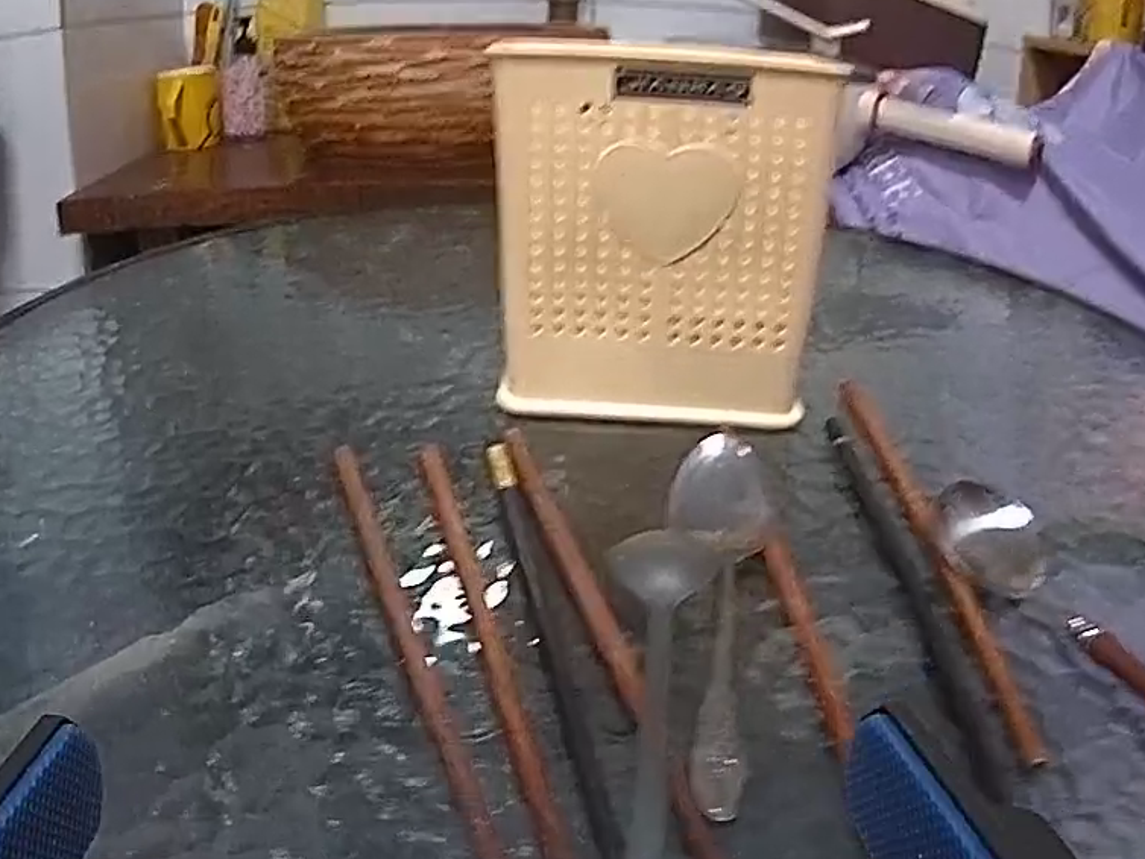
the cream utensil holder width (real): 0.130 m
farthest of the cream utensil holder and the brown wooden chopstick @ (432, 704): the cream utensil holder
